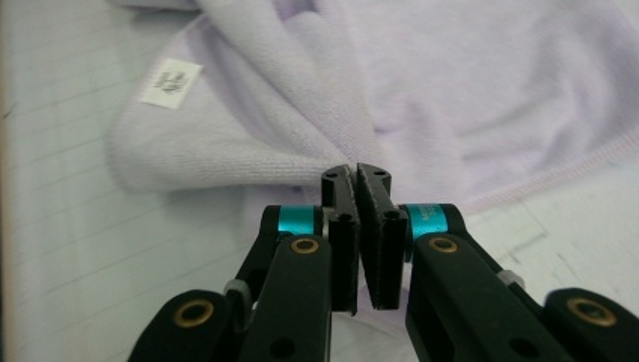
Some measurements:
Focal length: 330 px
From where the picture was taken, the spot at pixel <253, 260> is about 3 inches away.
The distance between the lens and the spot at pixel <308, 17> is 8 inches.
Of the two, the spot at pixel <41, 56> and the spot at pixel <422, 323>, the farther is the spot at pixel <41, 56>.
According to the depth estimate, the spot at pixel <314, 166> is 6 inches from the camera.
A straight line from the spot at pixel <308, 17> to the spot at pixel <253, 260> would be 7 inches long.
